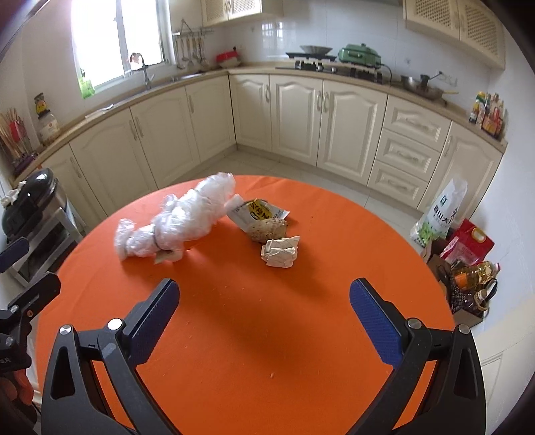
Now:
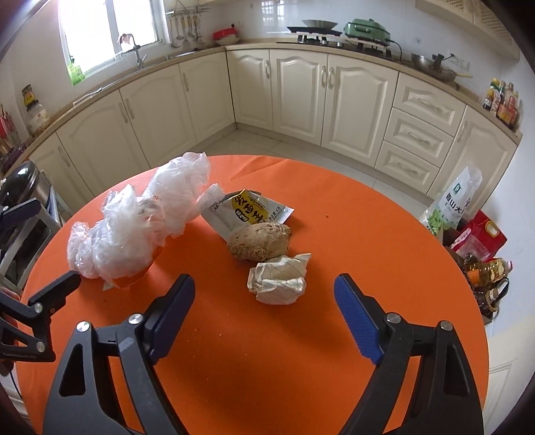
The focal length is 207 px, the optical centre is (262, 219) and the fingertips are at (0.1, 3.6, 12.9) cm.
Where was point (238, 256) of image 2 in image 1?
[255, 238]
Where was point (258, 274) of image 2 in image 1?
[268, 246]
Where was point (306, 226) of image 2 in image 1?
[298, 223]
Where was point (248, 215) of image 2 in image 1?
[259, 215]
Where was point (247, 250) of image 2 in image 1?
[260, 234]
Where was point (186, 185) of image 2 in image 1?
[219, 191]
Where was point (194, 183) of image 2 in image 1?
[225, 193]
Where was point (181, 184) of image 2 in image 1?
[216, 190]
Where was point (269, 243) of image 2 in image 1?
[274, 229]
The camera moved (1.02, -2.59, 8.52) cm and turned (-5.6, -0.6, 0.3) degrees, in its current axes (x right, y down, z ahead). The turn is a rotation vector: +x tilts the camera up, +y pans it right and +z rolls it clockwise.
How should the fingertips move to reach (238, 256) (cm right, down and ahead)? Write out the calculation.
Match in image 1: (255, 238)
Lens distortion: small
Corrected for the turn = (255, 238) rotated by (5.6, 0.6, -0.3) degrees = (257, 218)
Disparity in y = 218 - 256 = -38 px
Pixels from centre = 218 - 219 = -1 px
Depth = (focal length * move down - pixels from centre * move ahead) / disparity = (207 * (-2.59) - (-1) * 8.52) / (-38) = (-536.13 - (-8.52)) / (-38) = -527.61 / (-38) = 13.9 cm
Right of the camera = (x - centre x) * depth / focal length = (238 - 262) * 13.9 / 207 = -1.6 cm
Down from the camera = (y - centre y) * depth / focal length = (256 - 219) * 13.9 / 207 = 2.5 cm
Offset = (right, down, depth) - fingertips = (-1.6, 2.5, 13.9) - (0.1, 3.6, 12.9) = (-1.7, -1.1, 1.0) cm
Between the fingers? maybe
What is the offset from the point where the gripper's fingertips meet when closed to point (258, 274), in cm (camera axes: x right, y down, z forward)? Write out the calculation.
Match in image 1: (268, 246)
Lens distortion: small
Corrected for the turn = (268, 246) rotated by (5.6, 0.6, -0.3) degrees = (270, 226)
Disparity in y = 226 - 274 = -48 px
Pixels from centre = 226 - 219 = 7 px
Depth = (focal length * move down - pixels from centre * move ahead) / disparity = (207 * (-2.59) - 7 * 8.52) / (-48) = (-536.13 - 59.64) / (-48) = -595.77 / (-48) = 12.4 cm
Right of the camera = (x - centre x) * depth / focal length = (258 - 262) * 12.4 / 207 = -0.2 cm
Down from the camera = (y - centre y) * depth / focal length = (274 - 219) * 12.4 / 207 = 3.3 cm
Offset = (right, down, depth) - fingertips = (-0.2, 3.3, 12.4) - (0.1, 3.6, 12.9) = (-0.3, -0.3, -0.5) cm
Between the fingers? yes
